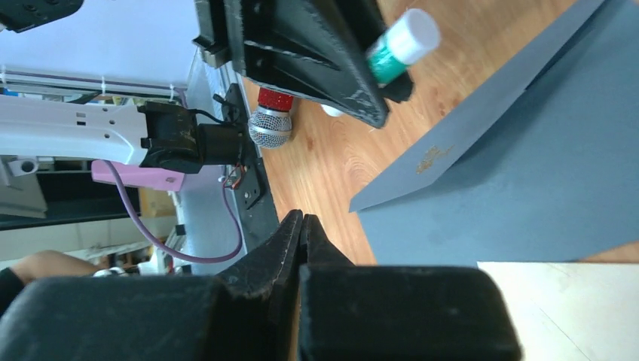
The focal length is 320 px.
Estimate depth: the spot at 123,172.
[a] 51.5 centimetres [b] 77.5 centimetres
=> b
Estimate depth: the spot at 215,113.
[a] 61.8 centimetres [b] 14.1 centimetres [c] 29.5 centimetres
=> a
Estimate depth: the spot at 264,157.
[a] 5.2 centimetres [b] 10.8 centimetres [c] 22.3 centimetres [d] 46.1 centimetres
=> d
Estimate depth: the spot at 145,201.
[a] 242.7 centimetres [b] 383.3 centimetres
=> b
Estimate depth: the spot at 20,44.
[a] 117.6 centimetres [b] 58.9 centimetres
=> b
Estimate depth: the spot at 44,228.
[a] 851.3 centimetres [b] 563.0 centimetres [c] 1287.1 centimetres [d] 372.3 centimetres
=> d
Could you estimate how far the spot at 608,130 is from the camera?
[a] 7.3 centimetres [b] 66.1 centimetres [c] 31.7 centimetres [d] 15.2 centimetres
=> d
